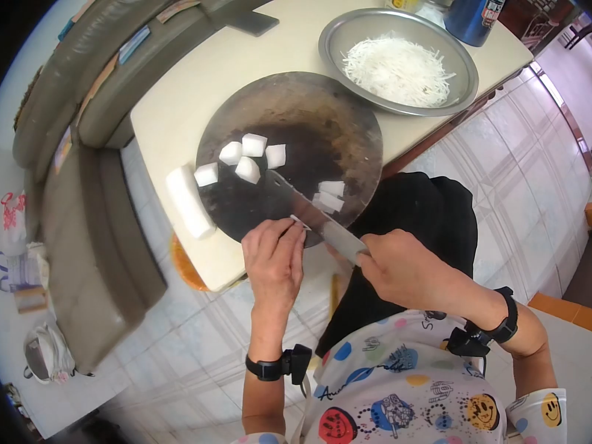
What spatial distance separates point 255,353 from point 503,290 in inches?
13.67

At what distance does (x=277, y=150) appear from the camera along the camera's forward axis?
329mm

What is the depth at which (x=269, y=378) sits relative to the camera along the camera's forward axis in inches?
11.17

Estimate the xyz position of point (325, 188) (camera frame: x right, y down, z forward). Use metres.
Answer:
(0.041, -0.048, 0.317)

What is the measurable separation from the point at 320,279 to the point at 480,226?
0.710 meters

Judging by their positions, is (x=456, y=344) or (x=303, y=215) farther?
(x=303, y=215)

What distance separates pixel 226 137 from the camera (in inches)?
14.13

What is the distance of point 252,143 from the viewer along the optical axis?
13.00 inches

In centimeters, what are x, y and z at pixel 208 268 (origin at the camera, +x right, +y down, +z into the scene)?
(-16.2, 8.4, 39.3)

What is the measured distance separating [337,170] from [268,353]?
0.285 m

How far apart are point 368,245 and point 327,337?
0.286 meters

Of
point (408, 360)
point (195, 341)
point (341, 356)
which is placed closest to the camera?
point (408, 360)

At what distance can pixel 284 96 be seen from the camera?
34.5 cm

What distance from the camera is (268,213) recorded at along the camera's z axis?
1.102ft

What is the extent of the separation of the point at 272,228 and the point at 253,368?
0.213 meters

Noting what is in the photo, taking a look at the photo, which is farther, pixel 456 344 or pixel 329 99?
pixel 329 99

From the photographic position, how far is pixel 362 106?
318 millimetres

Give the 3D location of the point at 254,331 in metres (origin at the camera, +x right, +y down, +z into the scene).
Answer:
(-0.063, 0.157, 0.300)

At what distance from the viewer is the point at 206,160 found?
36.7cm

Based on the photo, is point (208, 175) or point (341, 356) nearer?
point (341, 356)

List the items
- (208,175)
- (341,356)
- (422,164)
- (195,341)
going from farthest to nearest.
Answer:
(195,341) → (422,164) → (208,175) → (341,356)

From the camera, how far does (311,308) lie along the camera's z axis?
0.808 metres

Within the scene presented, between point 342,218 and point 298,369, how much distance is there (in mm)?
246
